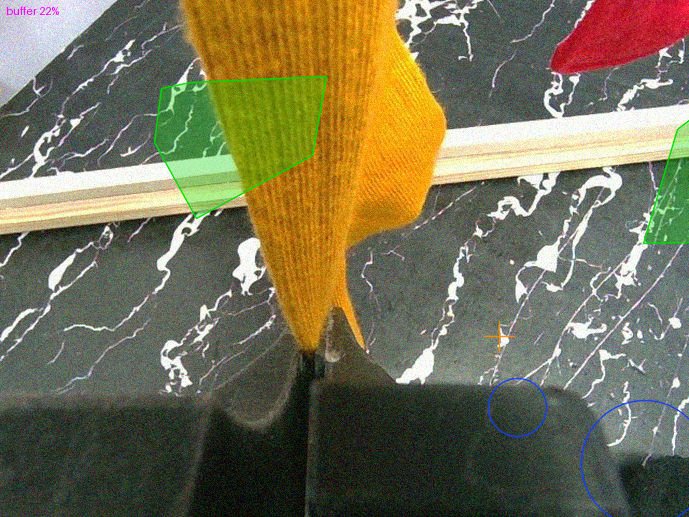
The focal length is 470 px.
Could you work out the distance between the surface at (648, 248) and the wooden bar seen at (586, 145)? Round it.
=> The distance separating the surface at (648, 248) and the wooden bar seen at (586, 145) is roughly 8 cm.
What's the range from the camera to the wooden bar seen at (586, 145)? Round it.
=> Along the camera's viewing axis, the wooden bar seen at (586, 145) is 31 cm out.
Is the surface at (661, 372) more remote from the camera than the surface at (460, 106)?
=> no
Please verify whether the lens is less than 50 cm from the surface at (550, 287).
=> yes
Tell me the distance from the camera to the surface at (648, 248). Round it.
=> The camera depth at the surface at (648, 248) is 30 cm.
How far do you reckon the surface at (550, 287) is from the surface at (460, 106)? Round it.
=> The real-world distance between the surface at (550, 287) and the surface at (460, 106) is approximately 15 cm.
